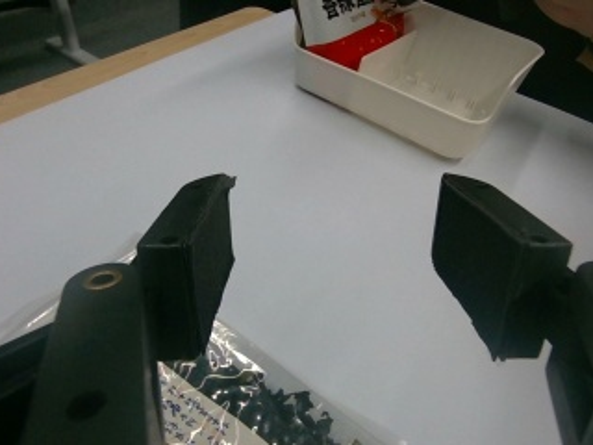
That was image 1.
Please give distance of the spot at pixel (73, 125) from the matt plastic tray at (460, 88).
42.0 cm.
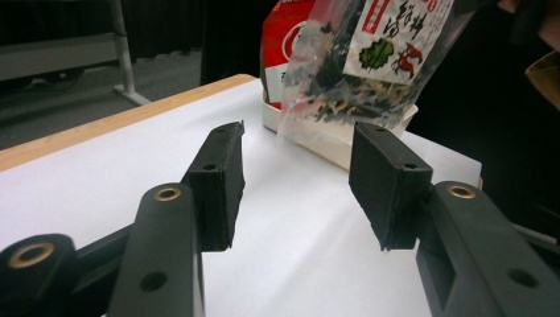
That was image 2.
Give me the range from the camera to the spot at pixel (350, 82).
25.7 cm.
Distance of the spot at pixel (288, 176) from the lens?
42.1 cm.
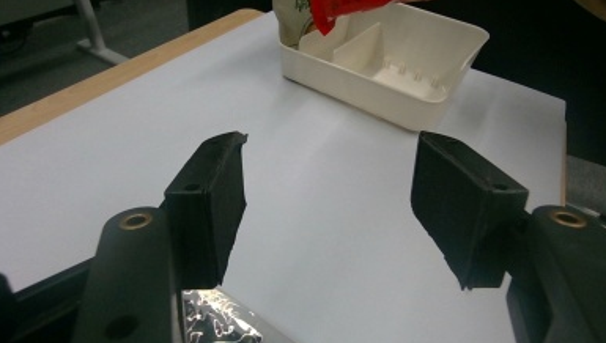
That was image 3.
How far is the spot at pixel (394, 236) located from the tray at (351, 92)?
19.0 cm.
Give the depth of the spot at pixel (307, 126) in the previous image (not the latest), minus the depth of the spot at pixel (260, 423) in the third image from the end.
7.1 cm.
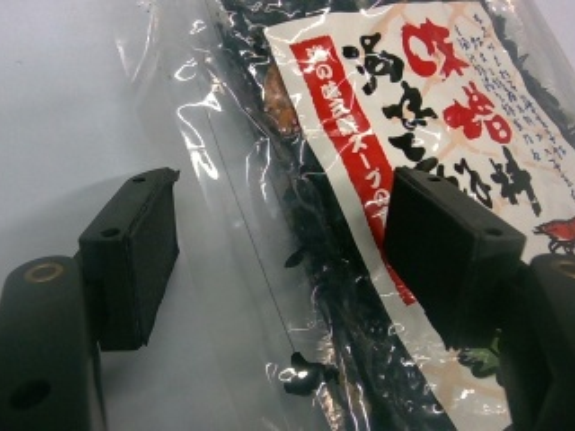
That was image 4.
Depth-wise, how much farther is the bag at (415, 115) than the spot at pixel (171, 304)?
2.6 cm.
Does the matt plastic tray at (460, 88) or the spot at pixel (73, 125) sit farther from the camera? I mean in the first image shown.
The matt plastic tray at (460, 88).
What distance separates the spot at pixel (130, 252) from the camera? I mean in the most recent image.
6.0 cm.
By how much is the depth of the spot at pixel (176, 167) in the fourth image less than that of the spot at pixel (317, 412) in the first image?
10.8 cm.
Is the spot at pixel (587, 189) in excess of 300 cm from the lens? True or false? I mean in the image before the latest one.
False.
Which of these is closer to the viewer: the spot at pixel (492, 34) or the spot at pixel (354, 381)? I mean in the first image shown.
The spot at pixel (354, 381).
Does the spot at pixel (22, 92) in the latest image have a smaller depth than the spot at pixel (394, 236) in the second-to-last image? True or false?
True.
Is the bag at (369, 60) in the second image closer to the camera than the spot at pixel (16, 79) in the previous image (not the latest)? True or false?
True.
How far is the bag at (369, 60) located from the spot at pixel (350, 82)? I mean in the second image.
2.4 cm.
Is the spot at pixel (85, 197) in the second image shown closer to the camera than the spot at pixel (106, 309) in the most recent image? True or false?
False.
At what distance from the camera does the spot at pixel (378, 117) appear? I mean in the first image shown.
41.7 cm.
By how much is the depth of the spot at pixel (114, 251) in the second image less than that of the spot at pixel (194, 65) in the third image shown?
40.7 cm.
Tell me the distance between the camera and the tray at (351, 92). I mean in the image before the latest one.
41.2 cm.
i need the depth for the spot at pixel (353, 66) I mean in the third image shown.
46.6 cm.
